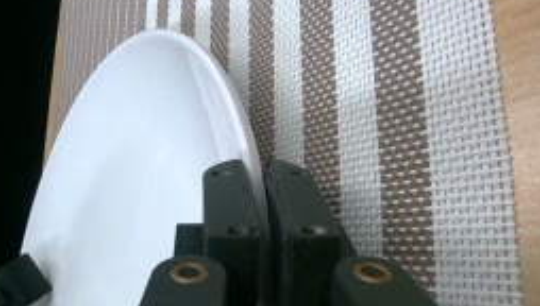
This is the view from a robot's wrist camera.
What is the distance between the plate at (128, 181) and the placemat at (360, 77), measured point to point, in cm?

11.6cm

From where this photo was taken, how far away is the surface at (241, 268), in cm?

7.4cm

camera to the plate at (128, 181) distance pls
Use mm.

190mm

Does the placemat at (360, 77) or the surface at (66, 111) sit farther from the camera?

The surface at (66, 111)

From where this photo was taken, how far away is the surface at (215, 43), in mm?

166mm

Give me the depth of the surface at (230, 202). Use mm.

82mm

